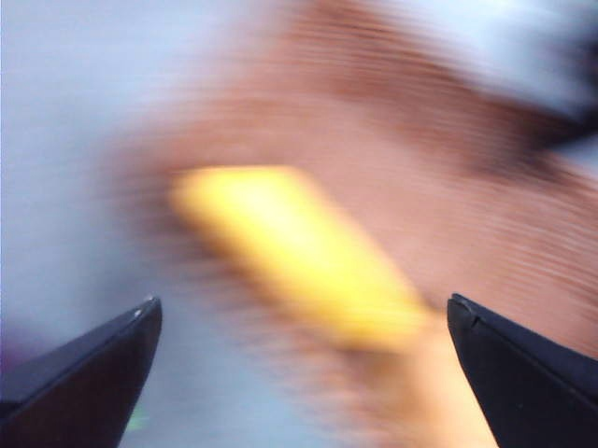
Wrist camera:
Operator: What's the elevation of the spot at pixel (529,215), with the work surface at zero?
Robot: 63 millimeters.
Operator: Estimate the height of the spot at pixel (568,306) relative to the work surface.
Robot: 55 millimeters.
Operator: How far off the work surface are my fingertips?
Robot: 193 millimeters.
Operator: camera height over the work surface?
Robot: 322 millimeters.
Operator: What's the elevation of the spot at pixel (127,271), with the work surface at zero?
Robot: 0 millimeters.
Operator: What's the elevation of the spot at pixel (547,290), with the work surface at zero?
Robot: 56 millimeters.
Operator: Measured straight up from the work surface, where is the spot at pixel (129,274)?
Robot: 0 millimeters.
